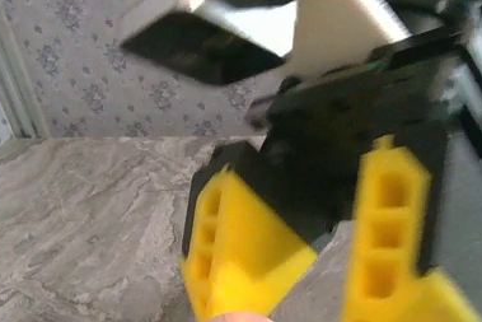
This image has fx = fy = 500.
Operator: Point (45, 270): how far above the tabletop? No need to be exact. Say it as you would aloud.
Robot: Zero centimetres
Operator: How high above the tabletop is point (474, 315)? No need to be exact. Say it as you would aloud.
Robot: Twenty-one centimetres
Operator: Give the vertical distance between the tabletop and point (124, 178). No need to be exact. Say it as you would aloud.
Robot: Zero centimetres
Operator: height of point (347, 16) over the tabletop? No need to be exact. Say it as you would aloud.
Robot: Twenty-six centimetres
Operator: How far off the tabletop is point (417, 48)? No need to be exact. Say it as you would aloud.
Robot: Twenty-six centimetres
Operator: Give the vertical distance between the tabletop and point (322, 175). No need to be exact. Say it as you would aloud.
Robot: Twenty centimetres
